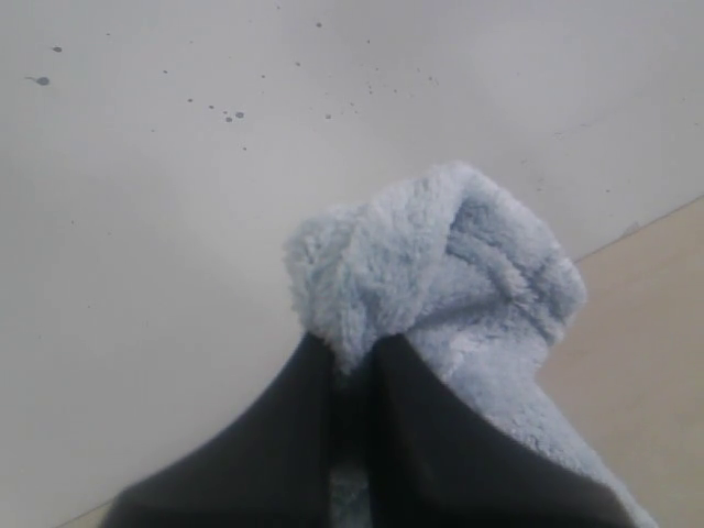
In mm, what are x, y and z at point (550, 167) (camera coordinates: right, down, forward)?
(196, -70, 531)

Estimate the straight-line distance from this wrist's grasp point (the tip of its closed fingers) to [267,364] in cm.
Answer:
48.6

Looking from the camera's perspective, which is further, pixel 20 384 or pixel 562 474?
pixel 20 384

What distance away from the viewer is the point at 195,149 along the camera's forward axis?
451mm

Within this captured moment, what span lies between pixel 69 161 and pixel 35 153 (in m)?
0.024

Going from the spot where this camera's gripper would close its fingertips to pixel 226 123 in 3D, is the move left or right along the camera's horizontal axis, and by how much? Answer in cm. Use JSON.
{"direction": "left", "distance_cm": 10.3}

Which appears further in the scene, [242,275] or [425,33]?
[242,275]

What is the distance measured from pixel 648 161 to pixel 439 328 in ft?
1.671

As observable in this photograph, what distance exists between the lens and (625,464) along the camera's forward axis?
417 millimetres

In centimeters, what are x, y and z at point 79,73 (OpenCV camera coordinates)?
(-20.0, -12.3, 40.5)

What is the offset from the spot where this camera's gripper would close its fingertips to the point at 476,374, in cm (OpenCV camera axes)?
(3.1, 0.3, 1.9)

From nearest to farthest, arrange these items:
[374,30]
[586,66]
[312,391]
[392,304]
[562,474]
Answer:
[562,474] < [312,391] < [392,304] < [374,30] < [586,66]

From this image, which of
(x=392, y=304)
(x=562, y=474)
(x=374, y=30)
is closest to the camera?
(x=562, y=474)

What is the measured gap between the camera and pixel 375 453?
0.095m

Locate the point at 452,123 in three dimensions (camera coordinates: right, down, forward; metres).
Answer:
(0.092, -0.104, 0.487)

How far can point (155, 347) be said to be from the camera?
0.544 metres

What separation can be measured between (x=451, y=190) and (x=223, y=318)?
453 mm

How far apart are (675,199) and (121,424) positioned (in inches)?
25.16

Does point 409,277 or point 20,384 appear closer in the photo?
point 409,277

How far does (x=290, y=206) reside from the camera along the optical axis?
496 millimetres

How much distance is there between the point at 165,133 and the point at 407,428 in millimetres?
414

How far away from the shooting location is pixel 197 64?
41.8 centimetres

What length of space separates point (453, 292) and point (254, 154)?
358 millimetres

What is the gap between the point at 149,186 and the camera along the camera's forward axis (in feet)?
1.506

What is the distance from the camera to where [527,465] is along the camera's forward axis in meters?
0.062

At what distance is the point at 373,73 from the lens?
1.475ft

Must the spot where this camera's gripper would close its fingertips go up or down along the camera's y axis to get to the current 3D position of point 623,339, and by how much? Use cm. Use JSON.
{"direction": "down", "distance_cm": 5.9}
